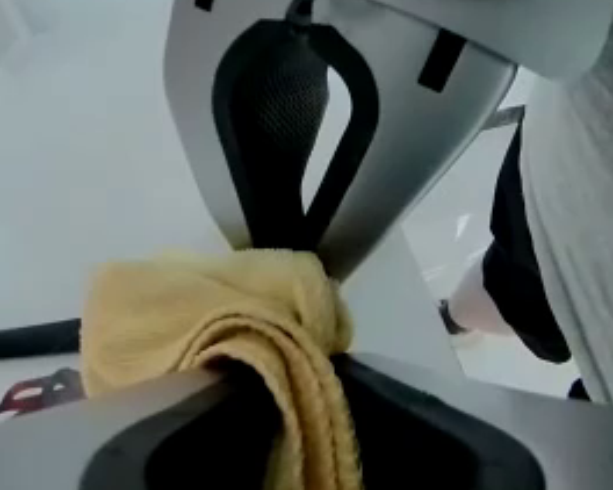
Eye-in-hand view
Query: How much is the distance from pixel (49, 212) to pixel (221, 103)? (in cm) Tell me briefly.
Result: Best guess: 16 centimetres.
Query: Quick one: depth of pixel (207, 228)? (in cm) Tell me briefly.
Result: About 17 centimetres from the camera.
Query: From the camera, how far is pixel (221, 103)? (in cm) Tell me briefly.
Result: 11 centimetres or so.
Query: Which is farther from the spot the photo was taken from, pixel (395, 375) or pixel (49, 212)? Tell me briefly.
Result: That's pixel (49, 212).
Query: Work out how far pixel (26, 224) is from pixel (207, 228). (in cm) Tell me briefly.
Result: They're about 13 centimetres apart.
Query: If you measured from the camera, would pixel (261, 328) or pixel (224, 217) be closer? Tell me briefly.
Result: Pixel (261, 328) is closest.
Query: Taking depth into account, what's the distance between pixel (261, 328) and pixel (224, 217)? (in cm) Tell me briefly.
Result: It's about 5 centimetres.
